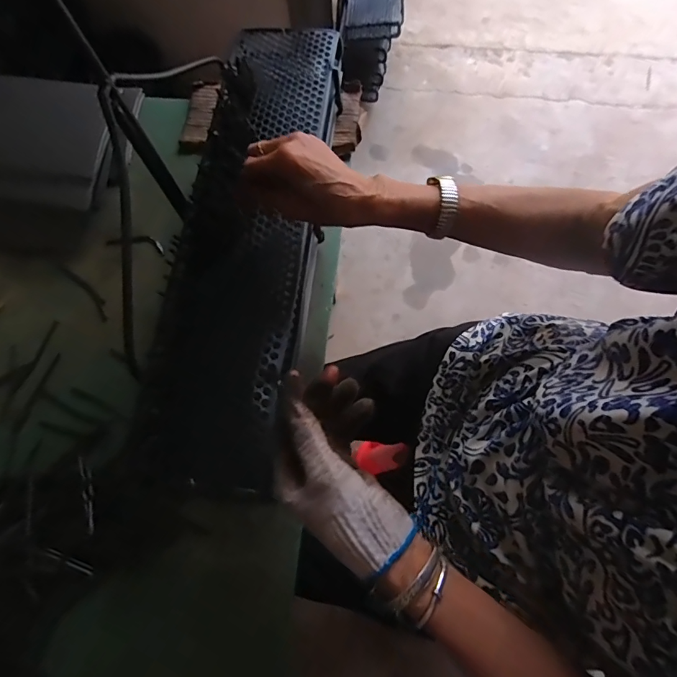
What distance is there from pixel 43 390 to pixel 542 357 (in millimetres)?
572

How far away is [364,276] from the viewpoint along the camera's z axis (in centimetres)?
113.5

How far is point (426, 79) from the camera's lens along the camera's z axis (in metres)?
1.439

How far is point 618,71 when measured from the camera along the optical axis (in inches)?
55.28

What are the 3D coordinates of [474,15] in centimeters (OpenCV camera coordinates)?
(55.6, -131.9, 165.3)

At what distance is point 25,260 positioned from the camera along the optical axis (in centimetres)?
55.3

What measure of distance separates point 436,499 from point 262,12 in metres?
1.466

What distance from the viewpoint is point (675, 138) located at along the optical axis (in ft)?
4.200

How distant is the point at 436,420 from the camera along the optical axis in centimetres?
50.2

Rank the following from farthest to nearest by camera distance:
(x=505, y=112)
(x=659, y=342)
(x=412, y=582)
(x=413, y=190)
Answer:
(x=505, y=112) → (x=413, y=190) → (x=412, y=582) → (x=659, y=342)

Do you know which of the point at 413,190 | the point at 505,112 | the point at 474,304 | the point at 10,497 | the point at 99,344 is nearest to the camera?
the point at 413,190

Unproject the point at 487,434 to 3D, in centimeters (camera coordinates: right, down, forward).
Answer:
(14.8, 9.6, 40.4)

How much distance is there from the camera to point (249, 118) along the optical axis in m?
0.489

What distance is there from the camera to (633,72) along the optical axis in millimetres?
1402

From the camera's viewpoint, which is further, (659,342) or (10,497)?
(10,497)

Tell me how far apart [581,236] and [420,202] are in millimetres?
151

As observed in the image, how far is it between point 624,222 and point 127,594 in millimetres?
562

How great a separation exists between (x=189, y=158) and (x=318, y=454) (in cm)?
51.5

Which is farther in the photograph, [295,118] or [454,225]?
[295,118]

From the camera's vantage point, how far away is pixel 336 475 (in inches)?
10.79

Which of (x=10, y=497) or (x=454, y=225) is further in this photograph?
(x=10, y=497)

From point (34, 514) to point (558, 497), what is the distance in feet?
1.640

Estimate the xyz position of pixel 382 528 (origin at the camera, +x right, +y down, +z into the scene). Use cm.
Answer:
(3.0, 12.8, 27.3)
